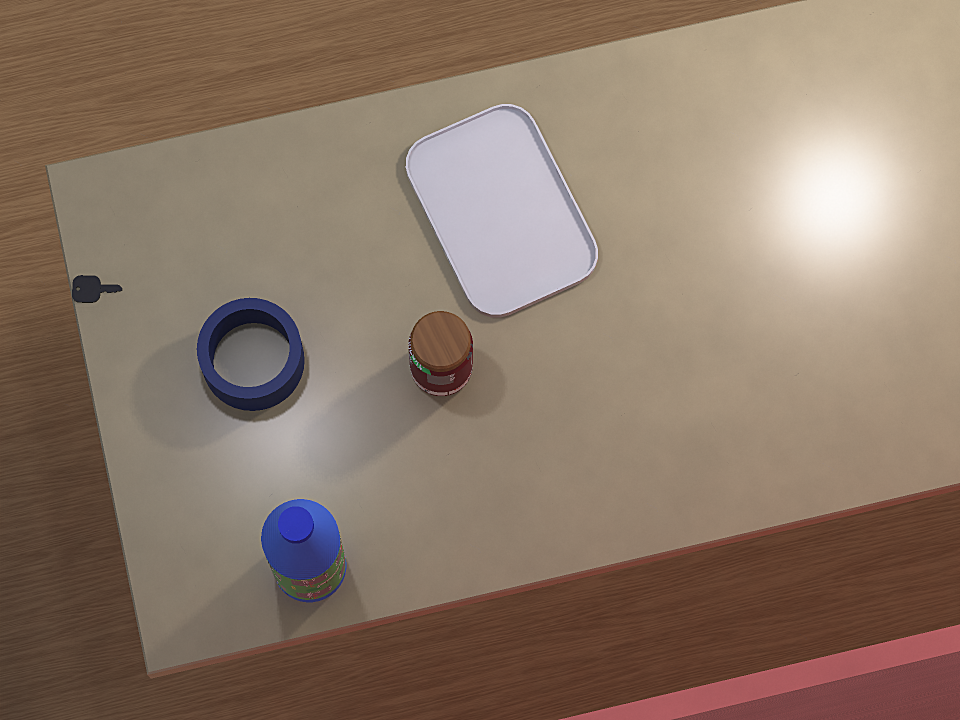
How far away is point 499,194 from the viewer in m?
2.340

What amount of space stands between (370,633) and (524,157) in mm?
790

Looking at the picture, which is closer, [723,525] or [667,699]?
[667,699]

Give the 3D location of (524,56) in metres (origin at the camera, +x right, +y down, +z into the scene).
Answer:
(0.058, -0.393, 3.107)

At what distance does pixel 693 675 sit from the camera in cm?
290.0

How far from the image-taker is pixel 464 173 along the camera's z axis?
234.6 cm

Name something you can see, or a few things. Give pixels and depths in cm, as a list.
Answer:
- bottle [304,550]: 207.6 cm

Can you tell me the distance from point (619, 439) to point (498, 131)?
1.082ft

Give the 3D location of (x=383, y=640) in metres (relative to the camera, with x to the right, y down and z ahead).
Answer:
(-0.117, 0.339, 2.908)

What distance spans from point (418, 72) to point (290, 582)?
1.117m

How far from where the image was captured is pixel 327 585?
7.168 feet

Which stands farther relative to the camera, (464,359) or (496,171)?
(496,171)

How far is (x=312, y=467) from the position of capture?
227.1cm

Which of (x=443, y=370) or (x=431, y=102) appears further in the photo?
(x=431, y=102)

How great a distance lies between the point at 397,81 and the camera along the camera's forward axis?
309.7 cm

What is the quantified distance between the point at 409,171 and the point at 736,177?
32.0cm

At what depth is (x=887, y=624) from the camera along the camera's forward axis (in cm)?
291.8

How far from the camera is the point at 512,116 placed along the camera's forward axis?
2362 mm
